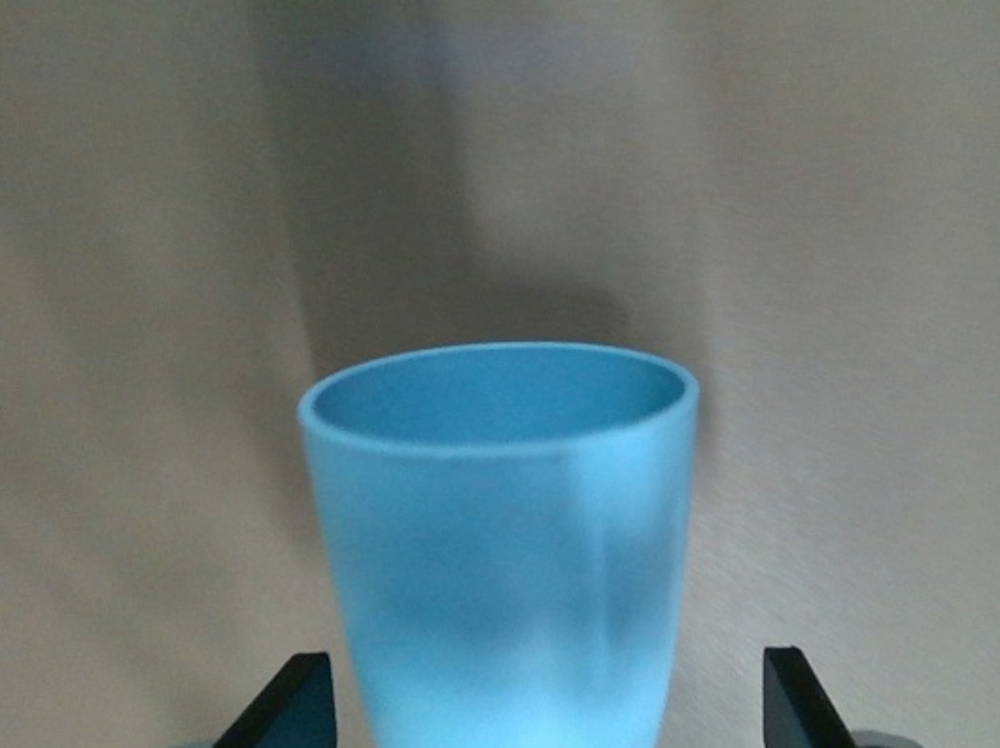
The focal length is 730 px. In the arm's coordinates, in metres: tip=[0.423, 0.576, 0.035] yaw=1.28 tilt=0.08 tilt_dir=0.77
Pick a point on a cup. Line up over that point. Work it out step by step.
Cup: pixel (503, 484)
Going straight down, the gripper lands at: (550, 663)
Gap right in the image: about -0.007 m
Gap up in the image: about 0.051 m
Image right, in the arm's axes = (cos(yaw), sin(yaw)) = (cos(1.28), sin(1.28)) = (0.287, 0.958)
Image up, in the arm's axes = (-sin(yaw), cos(yaw)) = (-0.958, 0.287)
Move = gap right * image right + gap up * image up = -0.007 * (0.287, 0.958) + 0.051 * (-0.958, 0.287) = (-0.051, 0.008) m
New position = tip + move = (0.423, 0.576) + (-0.051, 0.008) = (0.372, 0.584) m
Distance to move = sqrt((-0.051)^2 + 0.008^2) = 0.052 m
Lined up already (within 0.02 m)? 0.052 >= 0.02, so no
